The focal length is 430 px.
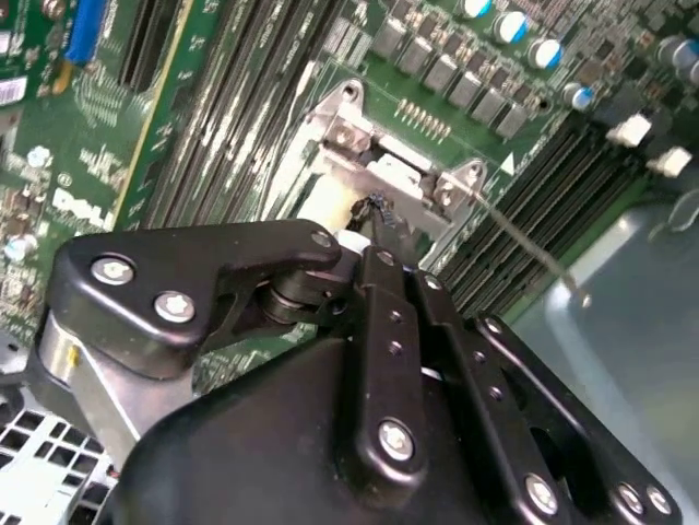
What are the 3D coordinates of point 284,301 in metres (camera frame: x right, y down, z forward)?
(-0.016, 0.011, 0.112)

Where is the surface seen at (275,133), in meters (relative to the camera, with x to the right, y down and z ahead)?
(-0.027, -0.047, 0.162)

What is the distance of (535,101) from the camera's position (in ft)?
0.51

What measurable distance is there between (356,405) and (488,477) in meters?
0.03

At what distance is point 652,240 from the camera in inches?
6.46

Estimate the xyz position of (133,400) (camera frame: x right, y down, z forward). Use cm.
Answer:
(-3.4, 2.2, 6.8)

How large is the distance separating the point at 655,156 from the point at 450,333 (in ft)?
0.35

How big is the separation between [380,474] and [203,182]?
0.462 ft

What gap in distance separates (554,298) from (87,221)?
20.7 cm

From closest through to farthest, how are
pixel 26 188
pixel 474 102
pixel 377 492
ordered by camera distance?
pixel 377 492
pixel 474 102
pixel 26 188

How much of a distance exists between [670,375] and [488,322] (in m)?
0.06

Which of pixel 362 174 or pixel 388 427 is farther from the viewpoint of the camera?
pixel 362 174

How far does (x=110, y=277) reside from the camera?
0.231 feet

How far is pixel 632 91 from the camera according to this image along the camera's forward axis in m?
0.15

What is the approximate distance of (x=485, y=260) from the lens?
18.6 centimetres

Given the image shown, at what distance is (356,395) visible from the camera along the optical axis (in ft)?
0.23

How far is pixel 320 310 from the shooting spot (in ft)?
0.38

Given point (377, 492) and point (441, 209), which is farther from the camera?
point (441, 209)

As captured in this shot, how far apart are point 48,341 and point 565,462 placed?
10.9 centimetres

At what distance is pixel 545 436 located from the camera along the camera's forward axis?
10.4 centimetres

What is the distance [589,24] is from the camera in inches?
5.59

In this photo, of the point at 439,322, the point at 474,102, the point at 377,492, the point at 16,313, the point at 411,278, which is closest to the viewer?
the point at 377,492

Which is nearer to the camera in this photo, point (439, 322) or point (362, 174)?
point (439, 322)
